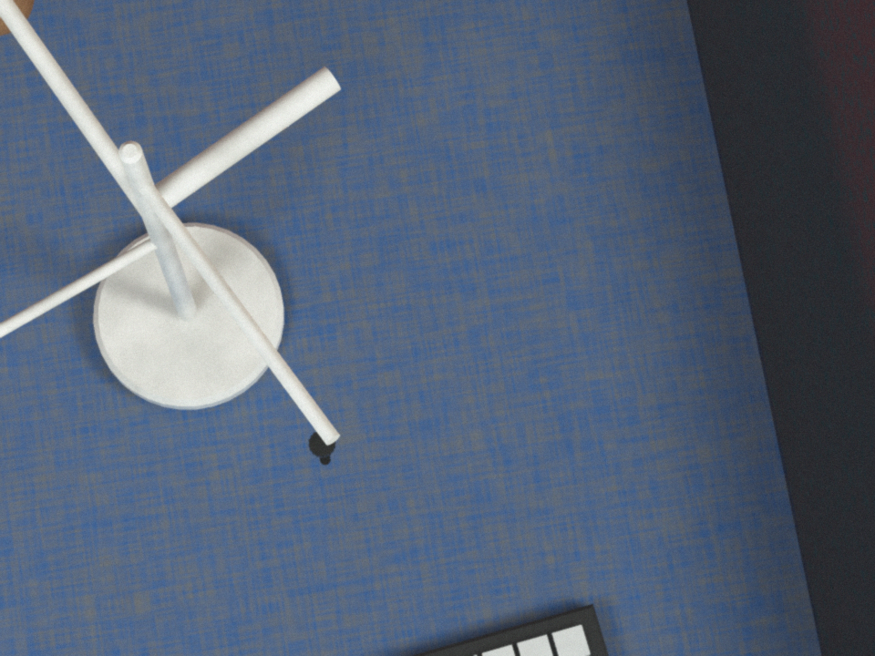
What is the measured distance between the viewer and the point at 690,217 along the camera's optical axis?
1467 mm

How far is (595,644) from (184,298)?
0.280 m

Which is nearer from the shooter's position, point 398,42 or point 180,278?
point 180,278

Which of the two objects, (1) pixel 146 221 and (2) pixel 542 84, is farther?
(2) pixel 542 84

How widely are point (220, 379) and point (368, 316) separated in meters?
0.089

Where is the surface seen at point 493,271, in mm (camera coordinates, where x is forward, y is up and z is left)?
(1459, 31, -31)

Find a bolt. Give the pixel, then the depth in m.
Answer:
[321, 448], 1.172 m

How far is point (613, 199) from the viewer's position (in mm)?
1469

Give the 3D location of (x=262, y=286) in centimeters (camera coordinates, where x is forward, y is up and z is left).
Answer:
(144.3, 2.2, 9.5)

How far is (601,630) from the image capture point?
1399 mm

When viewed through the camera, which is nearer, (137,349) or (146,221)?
(146,221)

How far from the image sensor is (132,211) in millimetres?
1467

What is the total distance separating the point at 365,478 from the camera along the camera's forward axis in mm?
1431

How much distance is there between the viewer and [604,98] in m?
1.484

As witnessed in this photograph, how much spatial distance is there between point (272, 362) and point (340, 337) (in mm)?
278

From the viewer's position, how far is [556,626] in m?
1.398

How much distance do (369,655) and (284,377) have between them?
284 mm

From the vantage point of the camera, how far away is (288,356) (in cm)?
144.8
